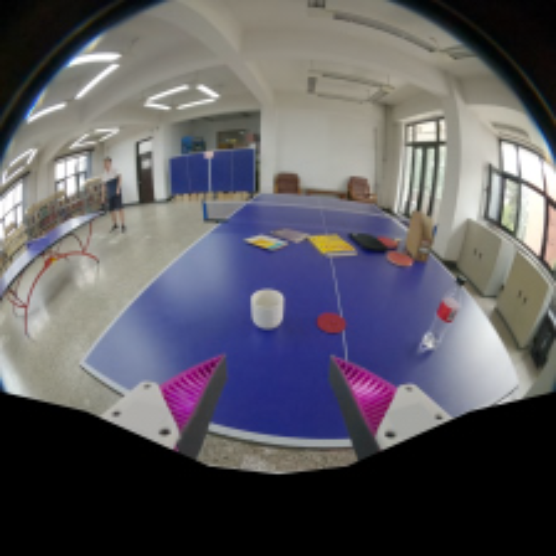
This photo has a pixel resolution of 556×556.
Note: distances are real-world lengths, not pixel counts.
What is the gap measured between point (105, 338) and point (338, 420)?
0.697 metres

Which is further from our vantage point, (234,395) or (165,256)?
(165,256)

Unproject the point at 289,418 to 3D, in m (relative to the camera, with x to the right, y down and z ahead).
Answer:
(0.022, 0.286, 0.373)

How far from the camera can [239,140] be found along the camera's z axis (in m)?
7.488

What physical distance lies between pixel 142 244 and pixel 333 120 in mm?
6065

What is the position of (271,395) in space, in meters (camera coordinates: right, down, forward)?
(-0.014, 0.257, 0.422)

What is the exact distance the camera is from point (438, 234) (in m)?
2.962

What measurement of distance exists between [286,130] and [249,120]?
2.853m

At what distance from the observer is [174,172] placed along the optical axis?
6069 millimetres

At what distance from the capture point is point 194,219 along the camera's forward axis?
15.180ft

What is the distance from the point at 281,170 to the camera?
6.107 m

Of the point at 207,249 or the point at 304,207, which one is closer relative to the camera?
the point at 207,249

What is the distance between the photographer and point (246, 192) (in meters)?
6.235

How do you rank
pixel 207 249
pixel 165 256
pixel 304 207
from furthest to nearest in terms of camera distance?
pixel 165 256 > pixel 304 207 > pixel 207 249

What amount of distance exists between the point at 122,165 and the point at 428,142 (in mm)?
10420

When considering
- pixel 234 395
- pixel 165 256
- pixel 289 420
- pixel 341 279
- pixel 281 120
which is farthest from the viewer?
pixel 281 120

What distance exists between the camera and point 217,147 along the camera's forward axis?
7708 mm

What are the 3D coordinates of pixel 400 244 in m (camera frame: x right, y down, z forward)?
(0.839, -0.225, 1.308)

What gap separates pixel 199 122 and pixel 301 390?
10195 mm

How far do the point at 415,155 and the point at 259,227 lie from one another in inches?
214.93

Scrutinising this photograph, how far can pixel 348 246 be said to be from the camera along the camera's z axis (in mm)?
1150

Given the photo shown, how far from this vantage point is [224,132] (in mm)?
7360

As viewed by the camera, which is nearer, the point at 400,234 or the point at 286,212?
the point at 400,234
